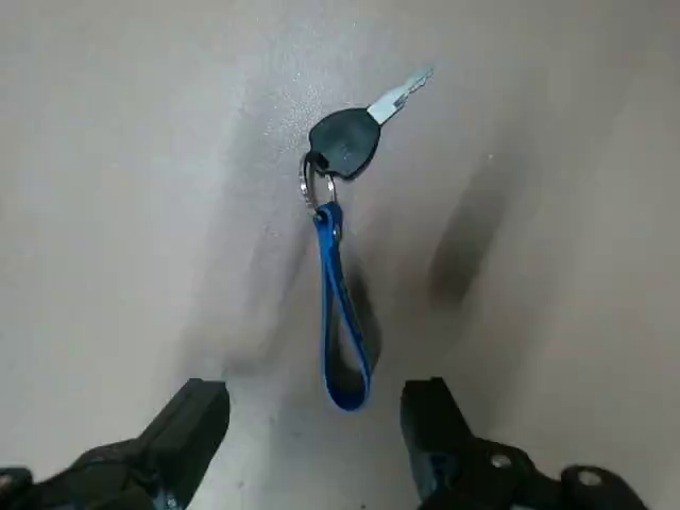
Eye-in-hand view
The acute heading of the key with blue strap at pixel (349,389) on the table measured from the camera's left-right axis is 84 degrees.
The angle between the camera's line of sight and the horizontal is 80 degrees.
